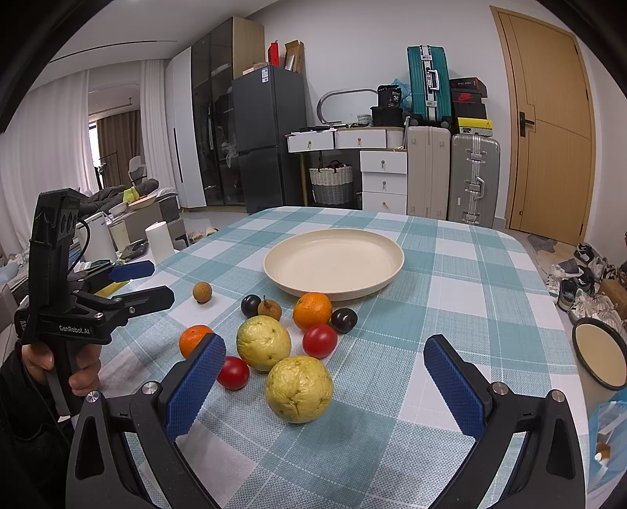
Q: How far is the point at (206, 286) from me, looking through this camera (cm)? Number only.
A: 32.5
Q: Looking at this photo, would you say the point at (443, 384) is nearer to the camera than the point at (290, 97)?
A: yes
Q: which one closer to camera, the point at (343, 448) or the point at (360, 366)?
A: point at (343, 448)
